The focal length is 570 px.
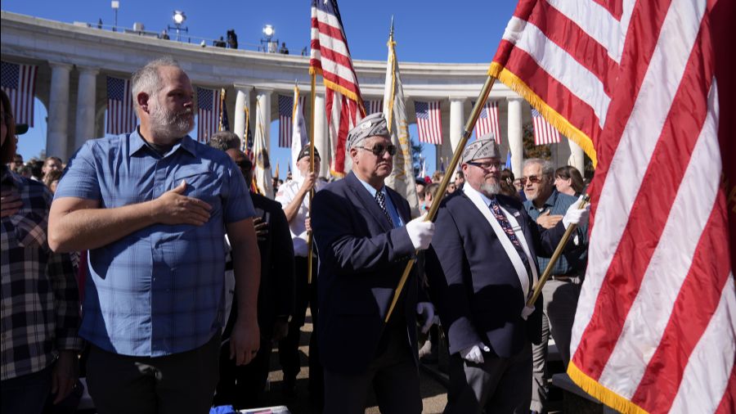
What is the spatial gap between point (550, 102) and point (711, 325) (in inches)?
55.6

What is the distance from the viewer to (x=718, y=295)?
2.41 m

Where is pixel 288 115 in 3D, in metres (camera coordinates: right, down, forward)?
(-4.67, -5.34, 33.59)

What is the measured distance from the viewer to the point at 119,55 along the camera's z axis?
3256 cm

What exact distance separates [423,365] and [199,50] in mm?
30520

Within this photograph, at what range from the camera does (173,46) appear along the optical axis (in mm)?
33406

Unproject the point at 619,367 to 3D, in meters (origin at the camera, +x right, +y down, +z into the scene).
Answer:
(1.13, 0.72, 2.58)

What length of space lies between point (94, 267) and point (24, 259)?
1.00 feet

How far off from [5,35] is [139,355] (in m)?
33.0

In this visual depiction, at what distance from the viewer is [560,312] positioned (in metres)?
5.59

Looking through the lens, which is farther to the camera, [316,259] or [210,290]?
[316,259]

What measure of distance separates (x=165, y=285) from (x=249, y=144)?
10.5 metres

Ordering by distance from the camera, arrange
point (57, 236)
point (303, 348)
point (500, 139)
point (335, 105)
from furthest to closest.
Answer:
point (500, 139), point (303, 348), point (335, 105), point (57, 236)

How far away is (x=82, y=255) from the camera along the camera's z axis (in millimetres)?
4434

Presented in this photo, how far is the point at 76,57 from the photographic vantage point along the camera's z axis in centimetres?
3175

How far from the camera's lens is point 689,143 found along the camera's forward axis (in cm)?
254

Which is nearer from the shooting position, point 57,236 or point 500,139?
point 57,236

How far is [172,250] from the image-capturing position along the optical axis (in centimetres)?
262

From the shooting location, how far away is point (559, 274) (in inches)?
226

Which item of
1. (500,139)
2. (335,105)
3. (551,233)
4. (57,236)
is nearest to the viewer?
(57,236)

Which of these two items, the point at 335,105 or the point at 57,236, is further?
the point at 335,105

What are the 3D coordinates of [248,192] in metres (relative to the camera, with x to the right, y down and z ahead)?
(-0.63, -0.08, 3.03)

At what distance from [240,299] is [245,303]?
4cm
